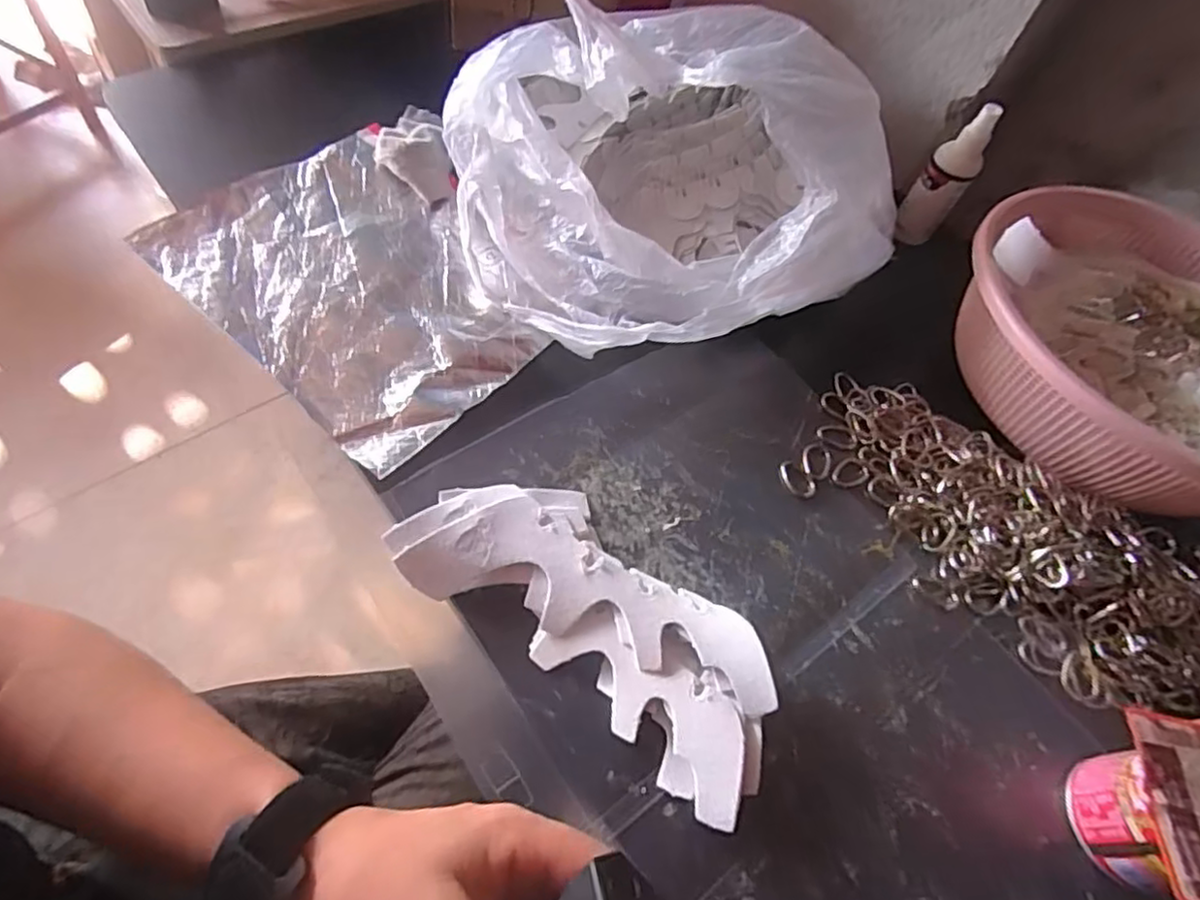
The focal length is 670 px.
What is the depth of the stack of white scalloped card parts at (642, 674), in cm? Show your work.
Edges: (416, 512), (755, 793)
Actual size ≈ 25.7 cm
Size in the image = √((755 − 416)² + (793 − 512)²) = 440 px
Depth = focal length × actual size / size in the image = 670 × 25.7 / 440 = 39.1 cm
